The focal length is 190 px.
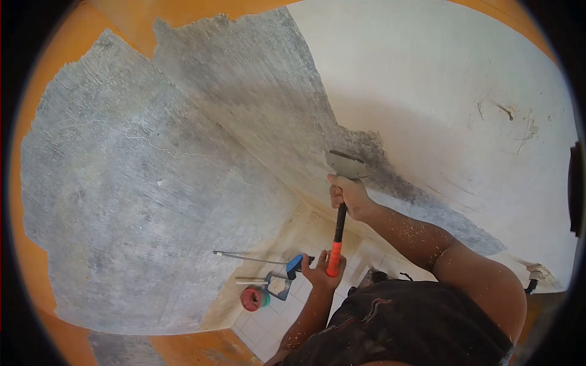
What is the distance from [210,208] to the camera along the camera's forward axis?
1.092 m

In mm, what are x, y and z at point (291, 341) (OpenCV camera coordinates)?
(-12, 368, 344)

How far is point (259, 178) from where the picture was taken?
1304mm

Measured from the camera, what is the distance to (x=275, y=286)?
6.312 ft

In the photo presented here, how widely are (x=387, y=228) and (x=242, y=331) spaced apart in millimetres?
2413

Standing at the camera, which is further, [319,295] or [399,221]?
[319,295]

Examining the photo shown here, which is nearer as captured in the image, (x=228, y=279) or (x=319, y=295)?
(x=319, y=295)

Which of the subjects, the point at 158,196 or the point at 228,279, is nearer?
the point at 158,196

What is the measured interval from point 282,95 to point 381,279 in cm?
129.4

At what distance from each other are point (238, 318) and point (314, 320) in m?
2.105

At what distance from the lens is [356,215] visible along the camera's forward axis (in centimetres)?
36.8

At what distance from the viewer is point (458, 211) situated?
0.301 meters

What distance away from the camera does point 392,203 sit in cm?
51.9

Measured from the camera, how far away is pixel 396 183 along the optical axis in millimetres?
403

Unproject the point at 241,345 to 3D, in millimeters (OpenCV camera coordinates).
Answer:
(-689, 1954, 1667)

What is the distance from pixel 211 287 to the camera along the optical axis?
53.65 inches

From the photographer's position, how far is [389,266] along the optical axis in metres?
1.580

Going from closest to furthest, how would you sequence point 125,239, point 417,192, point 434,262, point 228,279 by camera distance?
point 434,262
point 417,192
point 125,239
point 228,279

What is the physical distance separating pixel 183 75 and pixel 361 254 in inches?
77.11

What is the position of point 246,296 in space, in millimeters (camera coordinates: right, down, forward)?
(-555, 1189, 1789)

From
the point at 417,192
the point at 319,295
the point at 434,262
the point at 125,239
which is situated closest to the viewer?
the point at 434,262

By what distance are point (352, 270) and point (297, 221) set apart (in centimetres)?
76.0

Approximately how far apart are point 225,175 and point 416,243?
1.032m
